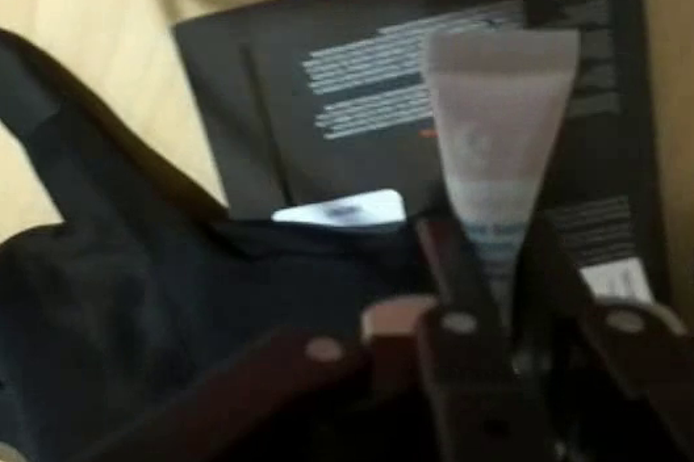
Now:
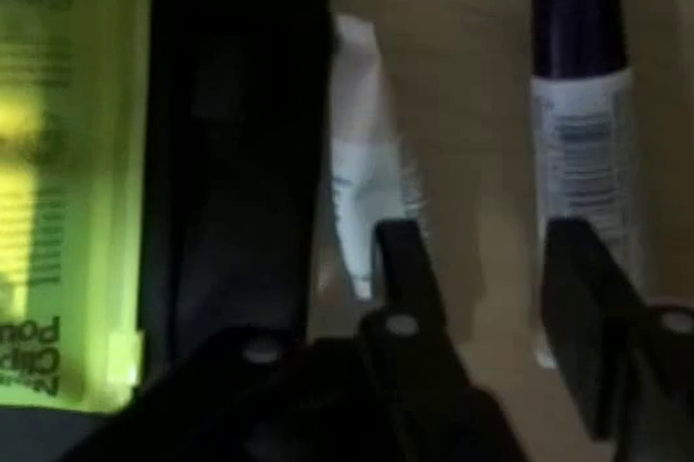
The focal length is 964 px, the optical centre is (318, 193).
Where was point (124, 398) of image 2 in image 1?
out of view
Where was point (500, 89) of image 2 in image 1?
out of view
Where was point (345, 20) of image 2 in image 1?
out of view
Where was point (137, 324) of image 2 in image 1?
out of view
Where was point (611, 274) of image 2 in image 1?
on the gripper
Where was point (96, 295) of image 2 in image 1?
out of view
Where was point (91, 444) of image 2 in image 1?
on the gripper
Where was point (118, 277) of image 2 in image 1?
out of view
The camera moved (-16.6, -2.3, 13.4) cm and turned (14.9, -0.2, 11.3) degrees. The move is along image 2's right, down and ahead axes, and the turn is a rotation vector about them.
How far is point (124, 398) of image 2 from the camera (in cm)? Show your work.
Same point in image 1: out of view, so can't triangulate
Depth by eye ≈ 19.3 cm
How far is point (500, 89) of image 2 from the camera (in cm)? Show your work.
Same point in image 1: out of view, so can't triangulate
Depth by eye ≈ 19.5 cm
